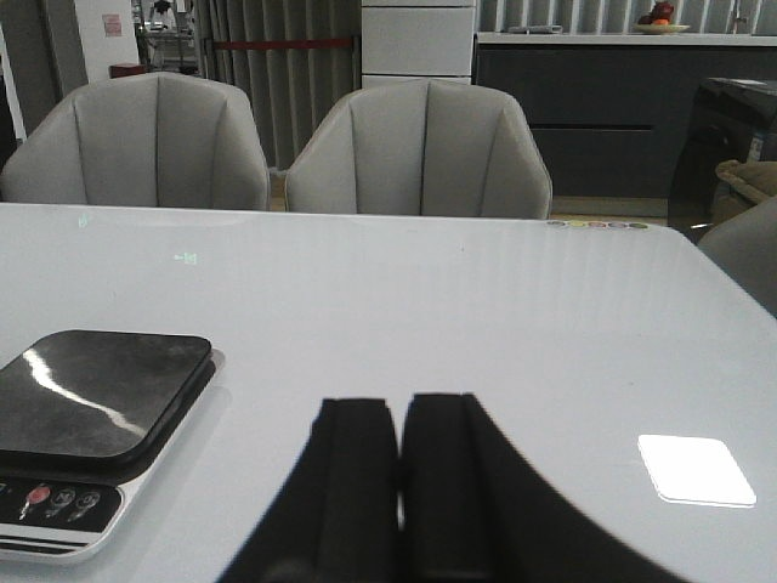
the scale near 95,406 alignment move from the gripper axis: Left: 18.9 centimeters and down: 14.0 centimeters.
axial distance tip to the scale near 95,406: 23.1 centimeters.
